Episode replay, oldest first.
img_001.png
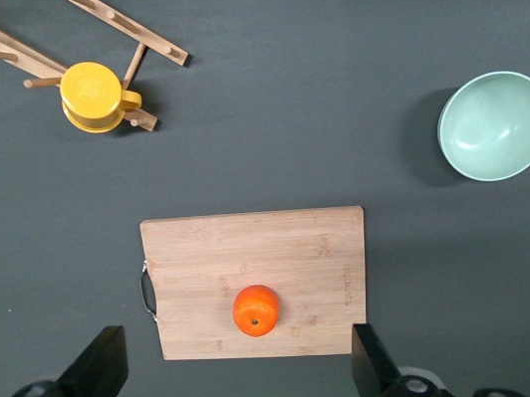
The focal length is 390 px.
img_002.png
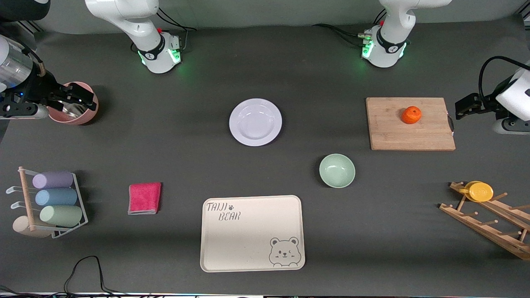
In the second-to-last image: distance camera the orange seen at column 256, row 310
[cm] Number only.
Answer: 53.8
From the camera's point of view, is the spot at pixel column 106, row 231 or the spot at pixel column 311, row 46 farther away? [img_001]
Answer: spot at pixel column 106, row 231
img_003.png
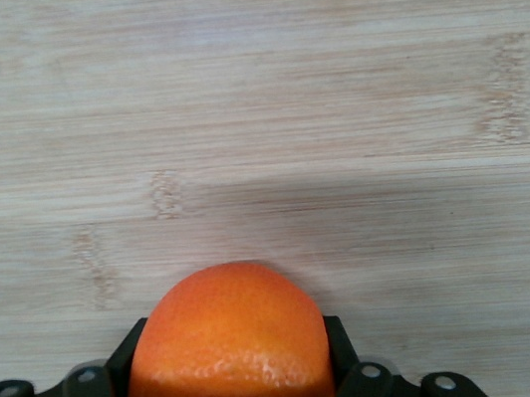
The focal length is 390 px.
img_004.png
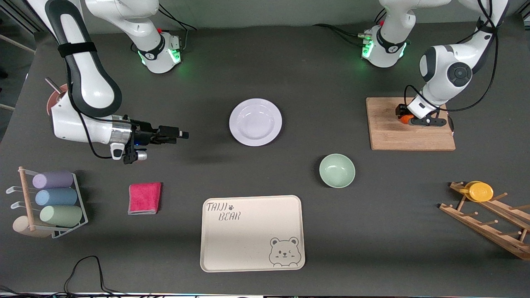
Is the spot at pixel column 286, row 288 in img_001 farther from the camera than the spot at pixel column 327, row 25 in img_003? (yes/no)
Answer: Yes.
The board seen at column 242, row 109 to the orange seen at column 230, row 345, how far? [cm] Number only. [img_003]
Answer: 7.8
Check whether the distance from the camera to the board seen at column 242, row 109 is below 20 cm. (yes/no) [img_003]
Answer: Yes.
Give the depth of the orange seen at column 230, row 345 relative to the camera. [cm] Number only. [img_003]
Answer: 10.8
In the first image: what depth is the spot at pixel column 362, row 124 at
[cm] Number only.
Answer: 53.6
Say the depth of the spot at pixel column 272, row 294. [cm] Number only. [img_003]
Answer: 12.5
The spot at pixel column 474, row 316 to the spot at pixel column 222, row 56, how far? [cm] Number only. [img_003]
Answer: 13.9
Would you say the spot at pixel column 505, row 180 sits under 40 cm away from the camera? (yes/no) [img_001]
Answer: No.
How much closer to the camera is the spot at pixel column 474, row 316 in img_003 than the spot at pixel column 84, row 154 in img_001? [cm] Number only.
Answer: 41.7
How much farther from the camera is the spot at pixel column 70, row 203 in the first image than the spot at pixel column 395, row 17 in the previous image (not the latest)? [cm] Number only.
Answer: 46.0
